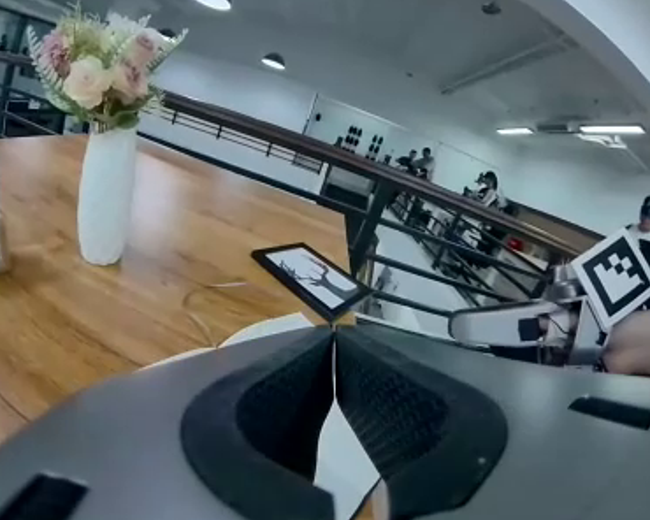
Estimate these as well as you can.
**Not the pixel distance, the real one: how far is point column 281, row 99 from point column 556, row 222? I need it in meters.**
6.45m

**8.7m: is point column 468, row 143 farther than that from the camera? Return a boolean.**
False

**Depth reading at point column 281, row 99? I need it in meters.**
4.80m

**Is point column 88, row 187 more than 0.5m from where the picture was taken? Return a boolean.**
False

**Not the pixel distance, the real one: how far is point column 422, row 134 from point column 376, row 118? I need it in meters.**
1.04m

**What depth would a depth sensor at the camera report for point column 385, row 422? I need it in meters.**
0.09m

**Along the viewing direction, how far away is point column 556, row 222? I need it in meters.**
4.53m

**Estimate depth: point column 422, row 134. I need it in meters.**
4.89m

